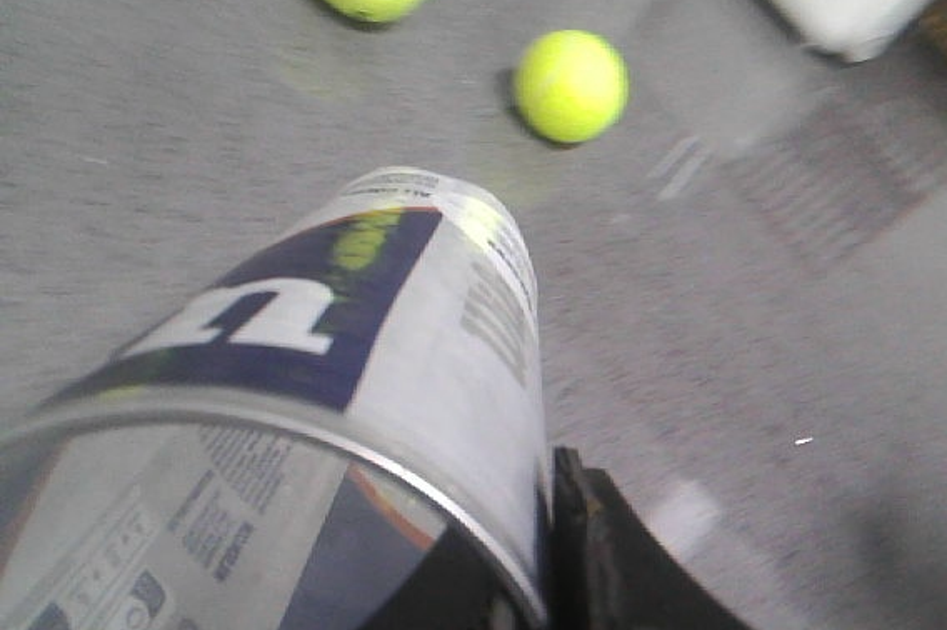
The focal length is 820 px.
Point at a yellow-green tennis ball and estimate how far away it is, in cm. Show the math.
Position in the image: (572, 84)
Opposite edges: (514, 86), (627, 86)
Apparent size = 627 - 514 = 113 px
Actual size ~ 7.0 cm
Depth = focal length * actual size / apparent size = 820 * 7.0 / 113 = 50.8 cm
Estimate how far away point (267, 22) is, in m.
0.44
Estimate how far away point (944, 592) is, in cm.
45.6
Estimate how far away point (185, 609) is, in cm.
14.4
